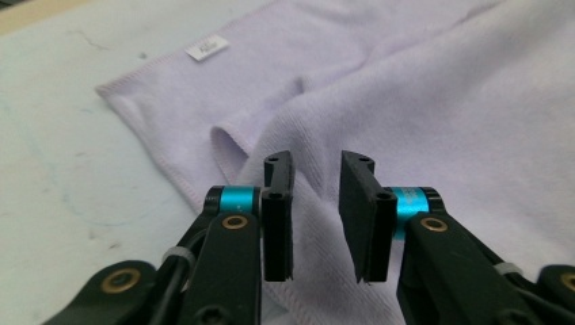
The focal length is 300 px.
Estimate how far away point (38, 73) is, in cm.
21.0
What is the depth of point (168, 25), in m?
0.24
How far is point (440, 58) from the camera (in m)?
0.18
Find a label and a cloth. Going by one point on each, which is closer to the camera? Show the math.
Label: at (206, 48), depth ≈ 22.5 cm
Cloth: at (426, 84), depth ≈ 18.3 cm
Comparison: 18.3 < 22.5
Closer: cloth
